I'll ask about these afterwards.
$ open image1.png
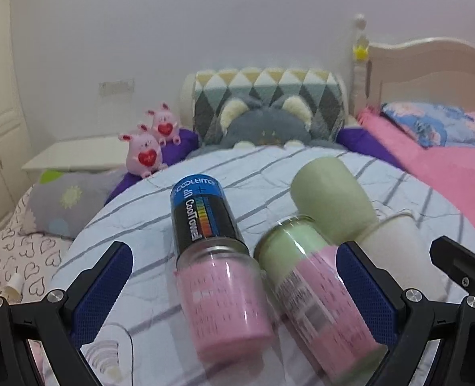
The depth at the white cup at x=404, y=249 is 16.1 cm.
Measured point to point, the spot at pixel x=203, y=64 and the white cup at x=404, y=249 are 117.2 cm apart.
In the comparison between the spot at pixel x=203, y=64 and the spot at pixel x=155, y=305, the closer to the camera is the spot at pixel x=155, y=305.
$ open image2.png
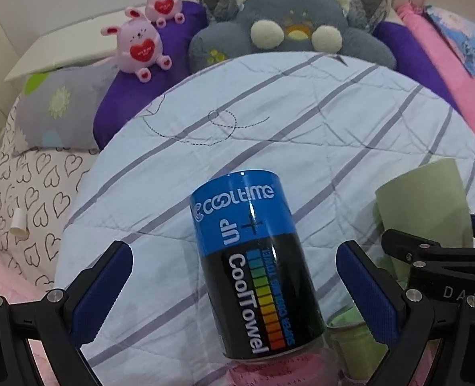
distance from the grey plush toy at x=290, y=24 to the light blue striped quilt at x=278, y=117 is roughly 53.2 cm
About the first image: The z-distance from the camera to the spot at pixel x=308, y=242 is 18.1 cm.
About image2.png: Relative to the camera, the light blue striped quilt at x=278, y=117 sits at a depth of 23.3 cm.
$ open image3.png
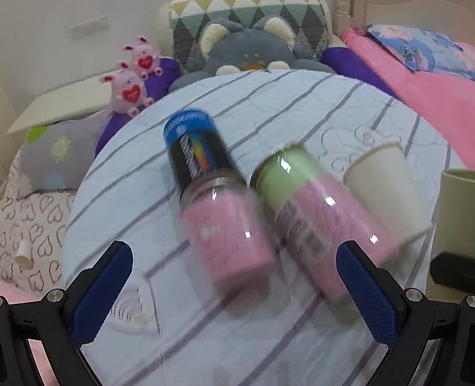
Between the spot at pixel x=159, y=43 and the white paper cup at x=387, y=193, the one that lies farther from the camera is the spot at pixel x=159, y=43.
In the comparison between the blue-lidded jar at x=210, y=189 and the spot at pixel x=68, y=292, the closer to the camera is the spot at pixel x=68, y=292.
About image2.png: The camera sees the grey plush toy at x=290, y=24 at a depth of 56.8 cm.
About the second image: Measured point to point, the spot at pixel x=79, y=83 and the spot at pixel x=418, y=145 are 93.2 cm apart.
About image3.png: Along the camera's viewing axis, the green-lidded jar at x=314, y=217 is 17.3 cm out.
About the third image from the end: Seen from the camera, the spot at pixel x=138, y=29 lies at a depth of 97.0 cm.
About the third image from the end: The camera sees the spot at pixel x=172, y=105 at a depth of 120.4 cm.
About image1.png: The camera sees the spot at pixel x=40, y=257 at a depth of 74.3 cm.
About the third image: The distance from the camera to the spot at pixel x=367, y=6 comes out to 82.3 cm.
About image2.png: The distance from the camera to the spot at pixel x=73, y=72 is 69.2 cm.
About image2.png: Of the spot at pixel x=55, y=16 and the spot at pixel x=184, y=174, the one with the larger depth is the spot at pixel x=55, y=16.
